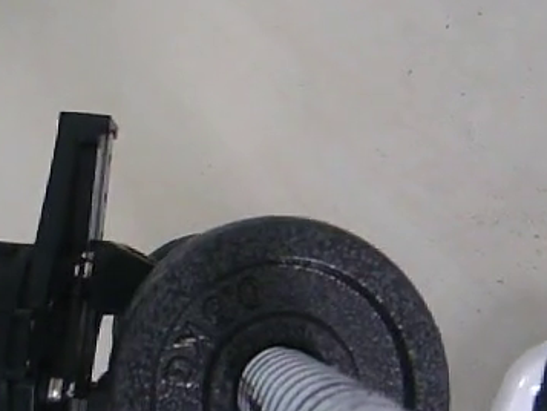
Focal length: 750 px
Query: How far into the scene is pixel 480,0, counting from the camera? No need to be exact.
Result: 38 cm.
Query: How far into the scene is pixel 161,5, counting from the camera? No need to be exact.
Result: 55 cm.
Query: How far into the scene is pixel 504,71, counting from the camera? No need to be exact.
Result: 36 cm.
Query: How far into the scene is pixel 483,391, counting from the camera? No need to be exact.
Result: 34 cm.
